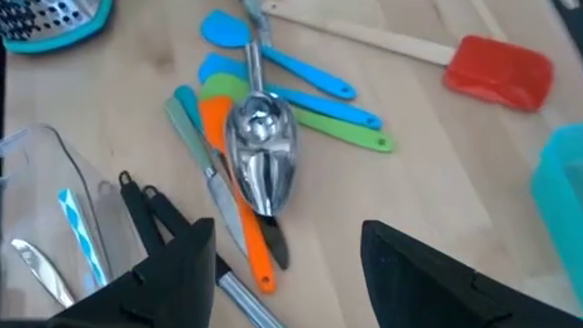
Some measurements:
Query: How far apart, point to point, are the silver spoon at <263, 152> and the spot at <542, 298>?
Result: around 246 millimeters
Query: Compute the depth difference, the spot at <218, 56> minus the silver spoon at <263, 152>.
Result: around 88 millimeters
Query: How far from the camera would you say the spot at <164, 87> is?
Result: around 455 millimeters
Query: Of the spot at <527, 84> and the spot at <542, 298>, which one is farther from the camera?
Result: the spot at <527, 84>
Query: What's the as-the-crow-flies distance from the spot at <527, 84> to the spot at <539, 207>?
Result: around 114 millimeters
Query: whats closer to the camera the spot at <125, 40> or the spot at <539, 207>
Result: the spot at <539, 207>
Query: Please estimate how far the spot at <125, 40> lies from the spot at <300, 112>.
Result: around 254 millimeters
